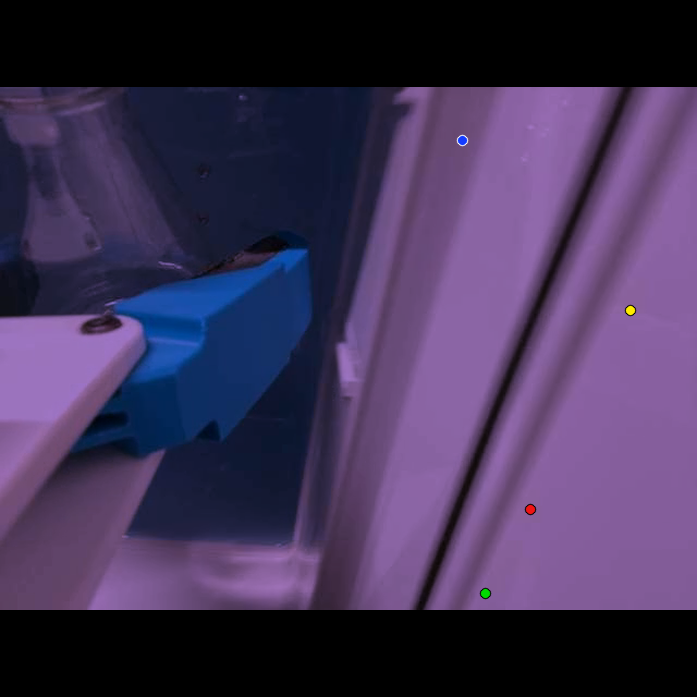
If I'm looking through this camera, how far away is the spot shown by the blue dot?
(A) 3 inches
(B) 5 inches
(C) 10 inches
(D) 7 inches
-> (B) 5 inches
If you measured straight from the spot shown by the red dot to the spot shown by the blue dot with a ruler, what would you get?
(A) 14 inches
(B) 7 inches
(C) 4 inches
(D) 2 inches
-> (C) 4 inches
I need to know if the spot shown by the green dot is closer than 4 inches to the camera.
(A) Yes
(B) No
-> (B) No
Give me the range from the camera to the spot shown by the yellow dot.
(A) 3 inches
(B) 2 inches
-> (A) 3 inches
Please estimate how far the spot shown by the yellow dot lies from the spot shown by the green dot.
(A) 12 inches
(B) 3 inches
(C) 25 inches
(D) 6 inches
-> (B) 3 inches
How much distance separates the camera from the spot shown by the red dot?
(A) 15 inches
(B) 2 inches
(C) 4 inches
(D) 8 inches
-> (C) 4 inches
